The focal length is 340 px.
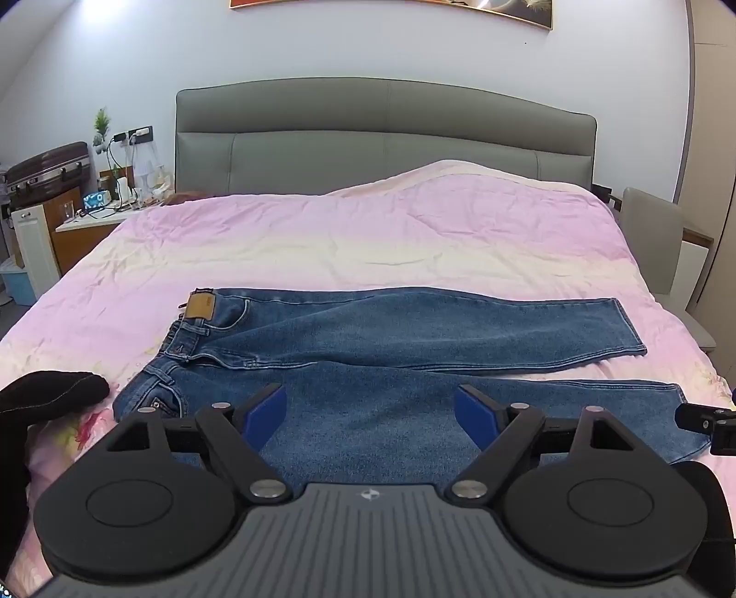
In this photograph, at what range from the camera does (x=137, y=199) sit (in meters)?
1.29

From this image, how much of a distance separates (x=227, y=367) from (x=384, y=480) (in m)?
0.27

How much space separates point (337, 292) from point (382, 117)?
907mm

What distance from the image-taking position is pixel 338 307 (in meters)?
0.58

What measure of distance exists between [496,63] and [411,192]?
79.8cm

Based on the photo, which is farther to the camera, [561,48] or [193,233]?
[561,48]

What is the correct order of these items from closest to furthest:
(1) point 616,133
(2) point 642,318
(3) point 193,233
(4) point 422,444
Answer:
(4) point 422,444
(2) point 642,318
(3) point 193,233
(1) point 616,133

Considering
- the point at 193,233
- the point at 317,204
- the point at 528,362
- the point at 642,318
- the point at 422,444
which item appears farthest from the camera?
the point at 317,204

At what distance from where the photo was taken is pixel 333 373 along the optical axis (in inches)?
17.62

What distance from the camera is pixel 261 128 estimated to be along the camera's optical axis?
47.28 inches

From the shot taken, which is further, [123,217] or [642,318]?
[123,217]

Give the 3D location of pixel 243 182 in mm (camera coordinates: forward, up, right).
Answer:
(1220, 496, -492)

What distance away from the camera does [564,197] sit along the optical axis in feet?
3.40

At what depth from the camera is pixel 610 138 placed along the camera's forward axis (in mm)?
1219

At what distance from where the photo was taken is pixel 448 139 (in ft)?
3.97

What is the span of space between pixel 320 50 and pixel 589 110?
49.26 inches

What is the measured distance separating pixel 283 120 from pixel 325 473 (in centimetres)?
129.5

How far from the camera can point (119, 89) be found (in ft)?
3.75

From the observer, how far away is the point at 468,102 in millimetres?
1152

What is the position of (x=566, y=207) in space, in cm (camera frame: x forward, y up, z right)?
(100.3, 34.9, 67.0)

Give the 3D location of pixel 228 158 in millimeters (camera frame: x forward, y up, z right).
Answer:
(1204, 604, -565)

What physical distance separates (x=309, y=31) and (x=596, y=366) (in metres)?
1.55
